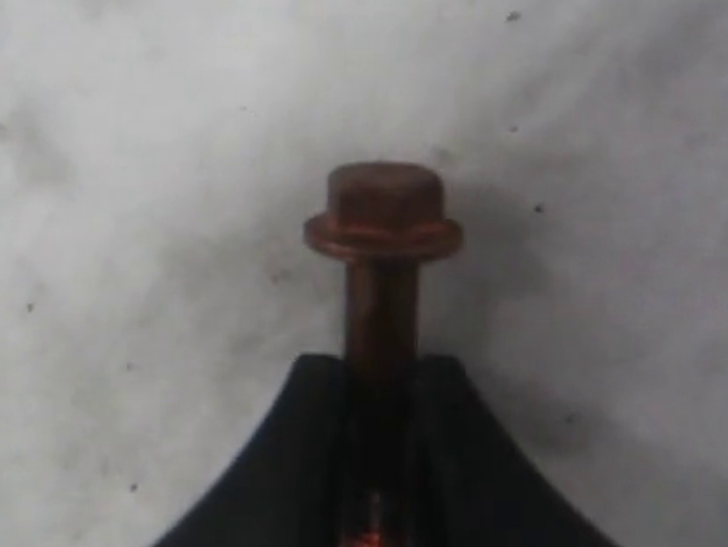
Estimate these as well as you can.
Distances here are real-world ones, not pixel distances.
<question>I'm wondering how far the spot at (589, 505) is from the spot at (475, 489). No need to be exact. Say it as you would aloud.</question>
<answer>forty-eight millimetres</answer>
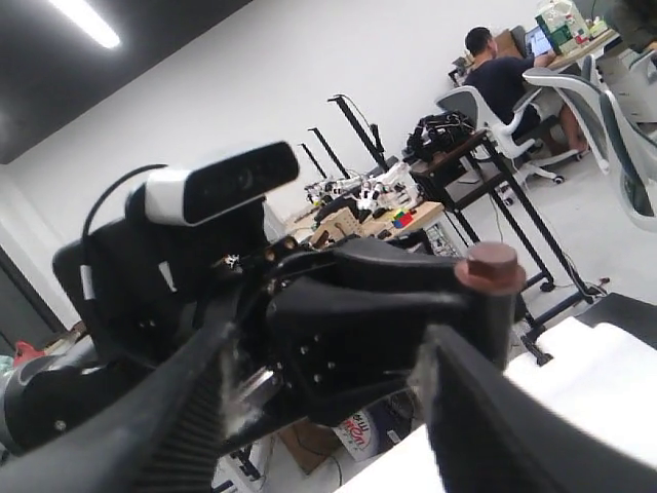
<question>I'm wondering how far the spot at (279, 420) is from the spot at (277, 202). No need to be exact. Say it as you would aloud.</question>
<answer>four thousand eight hundred ten millimetres</answer>
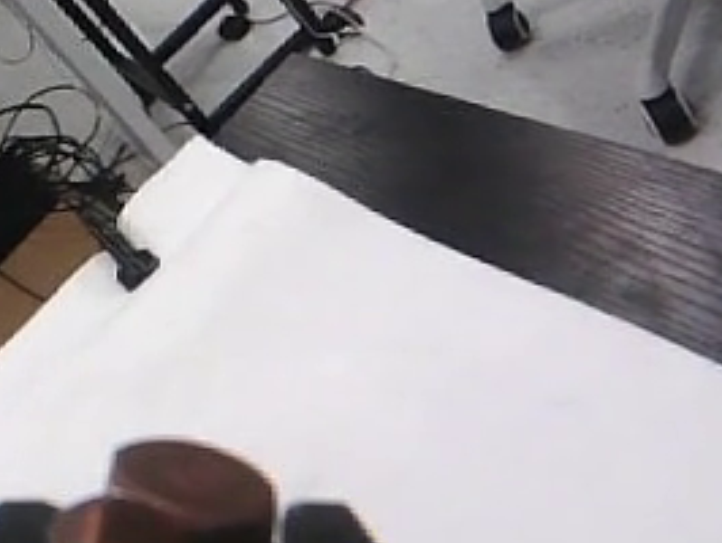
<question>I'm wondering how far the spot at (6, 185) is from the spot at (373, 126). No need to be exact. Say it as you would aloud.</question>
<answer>one thousand five hundred eighty-one millimetres</answer>
